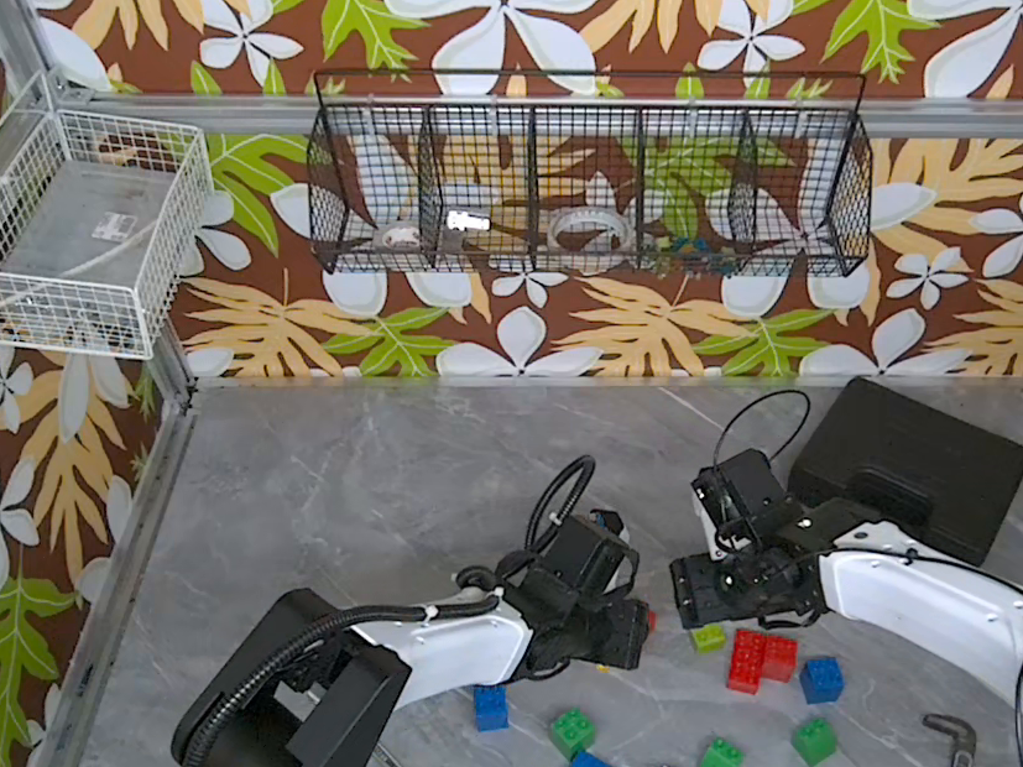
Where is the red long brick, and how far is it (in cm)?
(756, 659), 94.9 cm
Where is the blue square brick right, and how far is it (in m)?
(824, 678), 0.929 m
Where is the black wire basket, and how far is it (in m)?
(586, 173), 0.996 m
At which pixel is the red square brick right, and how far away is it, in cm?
(778, 656), 93.9 cm
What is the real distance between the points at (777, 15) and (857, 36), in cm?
8.7
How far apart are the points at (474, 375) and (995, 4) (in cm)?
74.1
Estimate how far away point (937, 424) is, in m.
1.127
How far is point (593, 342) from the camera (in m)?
1.239
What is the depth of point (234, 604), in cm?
101.8
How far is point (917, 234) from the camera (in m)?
1.089
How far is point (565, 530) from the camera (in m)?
0.768
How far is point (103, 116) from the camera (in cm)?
91.6
